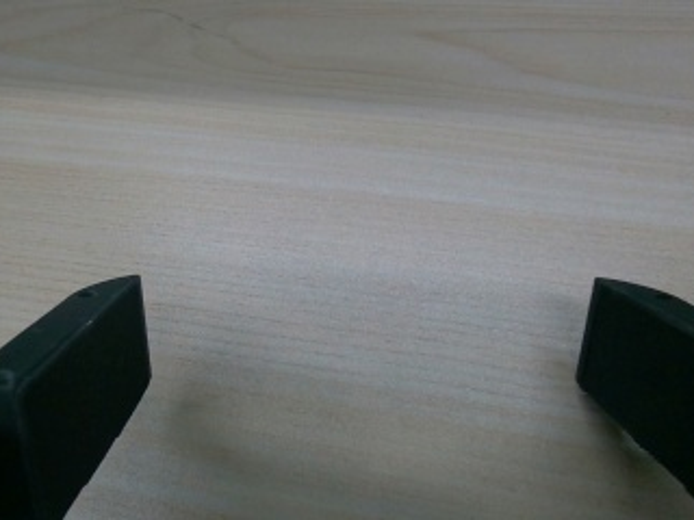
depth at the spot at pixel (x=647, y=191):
0.16 metres
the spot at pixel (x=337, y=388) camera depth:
0.13 metres
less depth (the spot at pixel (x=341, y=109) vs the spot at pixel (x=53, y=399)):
the spot at pixel (x=53, y=399)
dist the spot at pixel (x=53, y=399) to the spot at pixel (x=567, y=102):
0.19 metres
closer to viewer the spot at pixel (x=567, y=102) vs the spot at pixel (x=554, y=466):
the spot at pixel (x=554, y=466)
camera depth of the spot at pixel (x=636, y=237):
0.15 metres
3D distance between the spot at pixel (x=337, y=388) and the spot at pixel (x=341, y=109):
0.11 metres
